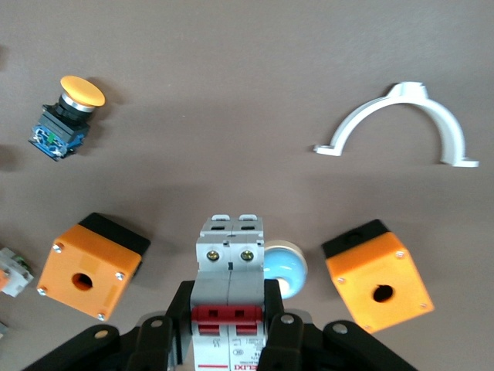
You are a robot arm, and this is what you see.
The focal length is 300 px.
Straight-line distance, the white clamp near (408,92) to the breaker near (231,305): 25cm.
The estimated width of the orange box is 8cm.
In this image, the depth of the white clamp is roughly 27cm.
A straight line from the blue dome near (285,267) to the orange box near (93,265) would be 19cm long.
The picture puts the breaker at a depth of 14cm.
